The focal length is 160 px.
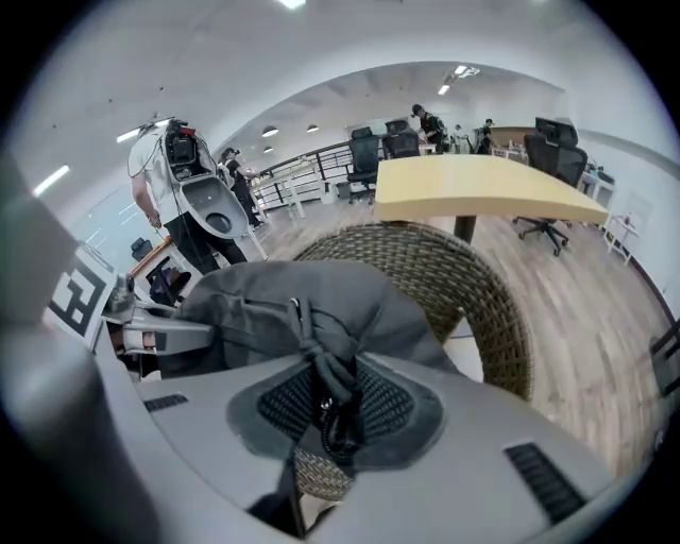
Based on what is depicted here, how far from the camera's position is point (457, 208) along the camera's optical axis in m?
0.209

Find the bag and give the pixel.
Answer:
[277,302]

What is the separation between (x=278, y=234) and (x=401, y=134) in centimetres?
216.5

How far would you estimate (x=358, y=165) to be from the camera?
2.388 metres

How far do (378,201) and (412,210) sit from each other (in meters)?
0.057

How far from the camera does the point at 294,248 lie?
182.3 centimetres

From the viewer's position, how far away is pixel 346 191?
284.2 cm

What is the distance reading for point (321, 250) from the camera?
0.353 metres

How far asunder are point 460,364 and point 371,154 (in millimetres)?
2895

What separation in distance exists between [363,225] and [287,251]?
65.25 inches

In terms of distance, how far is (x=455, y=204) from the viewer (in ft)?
0.679

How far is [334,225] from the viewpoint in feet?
6.668

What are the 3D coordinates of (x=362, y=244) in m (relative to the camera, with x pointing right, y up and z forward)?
(0.041, 0.059, 0.326)

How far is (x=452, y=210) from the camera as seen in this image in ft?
0.700

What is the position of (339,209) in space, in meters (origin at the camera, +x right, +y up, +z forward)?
(-0.061, 1.025, 2.477)
